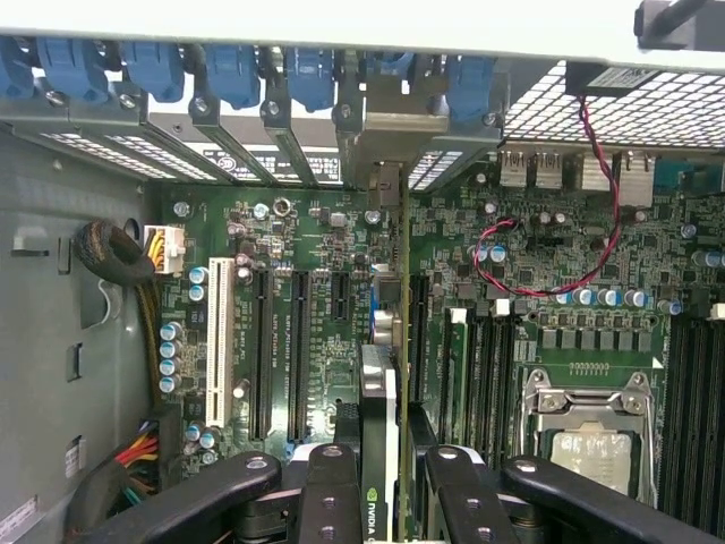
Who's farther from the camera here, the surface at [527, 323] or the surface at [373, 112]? the surface at [527, 323]
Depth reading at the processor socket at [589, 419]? about 237 millimetres
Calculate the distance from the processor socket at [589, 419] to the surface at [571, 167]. about 133 millimetres
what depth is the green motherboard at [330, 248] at about 236 millimetres
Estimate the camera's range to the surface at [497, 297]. about 234 millimetres
